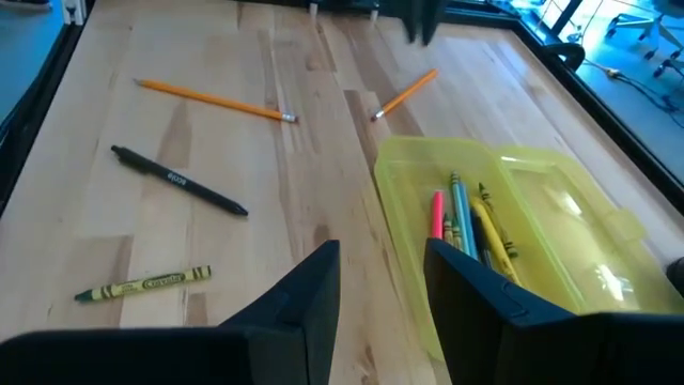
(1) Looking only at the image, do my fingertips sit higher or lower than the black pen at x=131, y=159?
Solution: lower
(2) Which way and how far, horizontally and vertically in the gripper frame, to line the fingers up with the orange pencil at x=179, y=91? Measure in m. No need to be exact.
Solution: 0.20 m to the left and 0.03 m up
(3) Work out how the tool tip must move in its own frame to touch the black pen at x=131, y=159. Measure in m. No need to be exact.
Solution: 0.21 m to the left, 0.03 m down and 0.21 m forward
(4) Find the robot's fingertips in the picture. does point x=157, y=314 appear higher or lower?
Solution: lower
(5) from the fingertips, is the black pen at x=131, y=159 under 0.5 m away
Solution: yes
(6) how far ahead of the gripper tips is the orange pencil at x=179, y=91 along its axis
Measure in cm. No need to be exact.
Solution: approx. 31 cm
